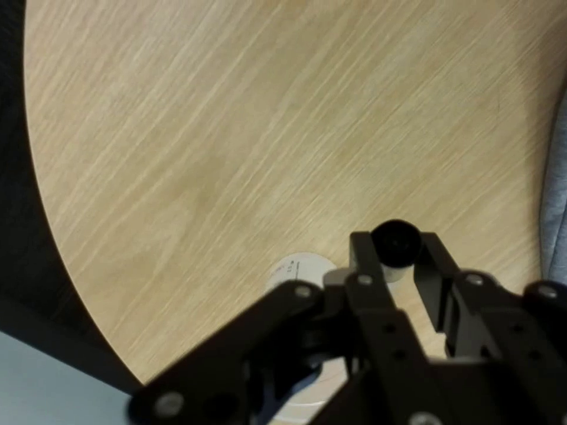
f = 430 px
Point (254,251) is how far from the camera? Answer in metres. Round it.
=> 0.39
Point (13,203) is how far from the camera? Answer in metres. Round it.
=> 1.27
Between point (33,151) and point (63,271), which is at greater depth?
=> point (63,271)
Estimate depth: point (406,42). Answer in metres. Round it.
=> 0.30
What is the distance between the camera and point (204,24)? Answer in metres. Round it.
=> 0.31
